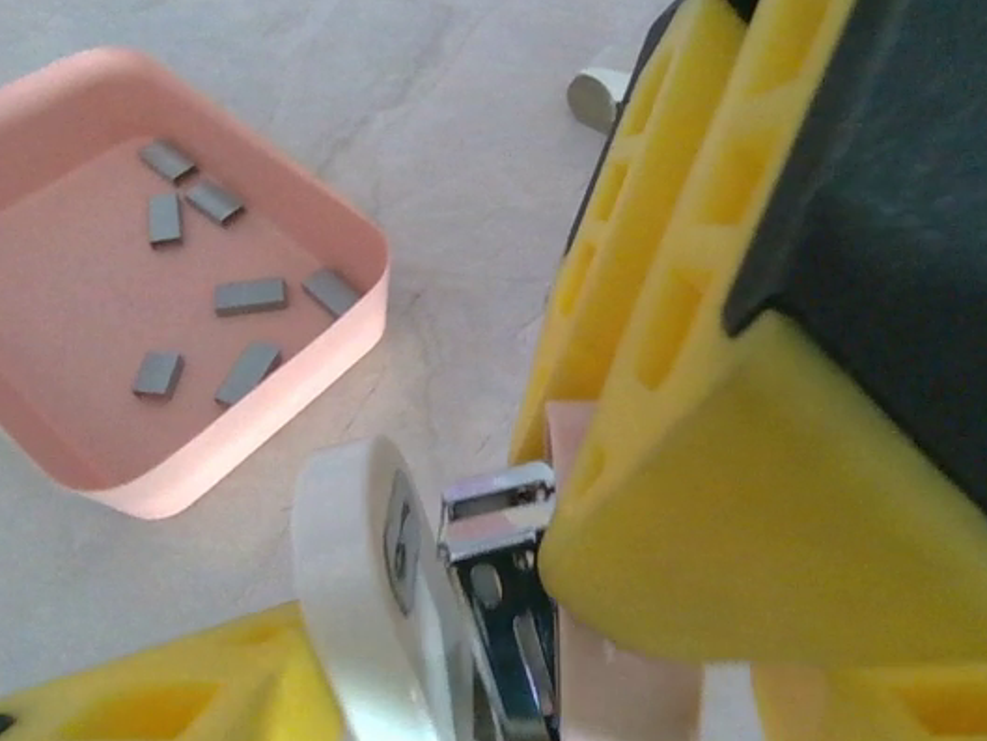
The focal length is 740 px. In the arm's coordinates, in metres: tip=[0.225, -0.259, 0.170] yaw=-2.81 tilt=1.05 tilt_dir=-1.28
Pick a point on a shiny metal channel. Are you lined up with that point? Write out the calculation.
Shiny metal channel: pixel (510, 641)
Where the gripper would land if lowered straight down: (551, 638)
Error right in the image ≈ -0.006 m
Error up in the image ≈ -0.005 m
Image right, in the arm's axes = (cos(yaw), sin(yaw)) = (cos(-2.81), sin(-2.81)) = (-0.946, -0.326)
Image up, in the arm's axes = (-sin(yaw), cos(yaw)) = (0.326, -0.946)
Move = error right * image right + error up * image up = -0.006 * (-0.946, -0.326) + (-0.005) * (0.326, -0.946) = (0.004, 0.007) m
Goal = tip + move = (0.225, -0.259) + (0.004, 0.007) = (0.229, -0.252) m
Length of the move = sqrt(0.004^2 + 0.007^2) = 0.008 m
Lined up (within 0.02 m)? 0.008 < 0.02, so yes
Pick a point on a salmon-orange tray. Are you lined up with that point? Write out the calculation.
Salmon-orange tray: pixel (241, 452)
Where the gripper would land if lowered straight down: (551, 638)
Error right in the image ≈ -0.097 m
Error up in the image ≈ 0.093 m
Image right, in the arm's axes = (cos(yaw), sin(yaw)) = (cos(-2.81), sin(-2.81)) = (-0.946, -0.326)
Image up, in the arm's axes = (-sin(yaw), cos(yaw)) = (0.326, -0.946)
Move = error right * image right + error up * image up = -0.097 * (-0.946, -0.326) + 0.093 * (0.326, -0.946) = (0.122, -0.056) m
Goal = tip + move = (0.225, -0.259) + (0.122, -0.056) = (0.347, -0.315) m
Length of the move = sqrt(0.122^2 + (-0.056)^2) = 0.134 m
Lined up (within 0.02 m)? 0.134 >= 0.02, so no
